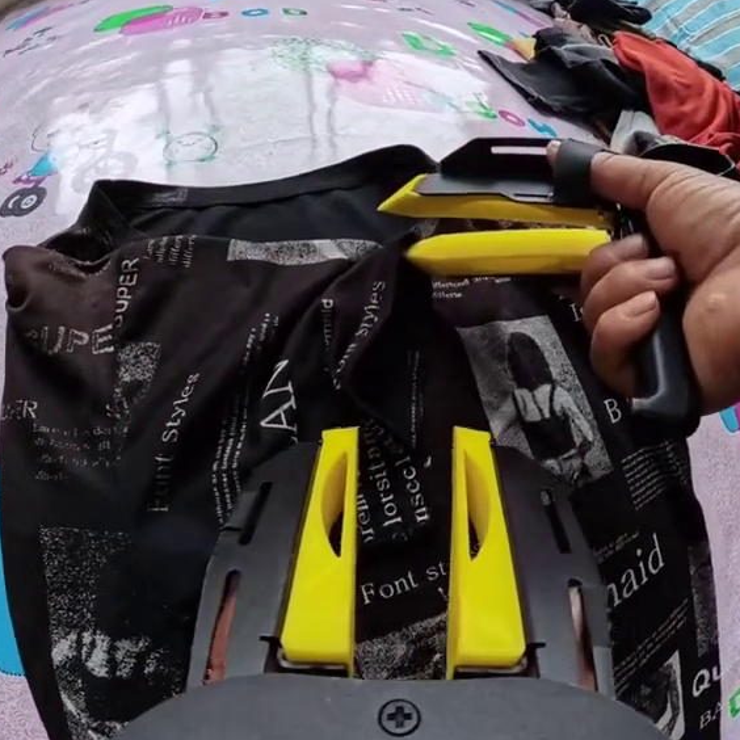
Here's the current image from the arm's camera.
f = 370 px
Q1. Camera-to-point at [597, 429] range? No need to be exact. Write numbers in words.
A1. twenty-one centimetres

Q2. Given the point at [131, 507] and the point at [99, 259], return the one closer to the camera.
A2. the point at [131, 507]

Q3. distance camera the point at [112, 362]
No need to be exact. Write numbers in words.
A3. fifteen centimetres

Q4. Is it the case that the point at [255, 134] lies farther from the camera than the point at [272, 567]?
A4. yes

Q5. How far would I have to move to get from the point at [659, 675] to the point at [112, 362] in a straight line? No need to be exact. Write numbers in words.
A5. thirty-nine centimetres

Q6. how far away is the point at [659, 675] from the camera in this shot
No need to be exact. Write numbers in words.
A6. fifteen centimetres

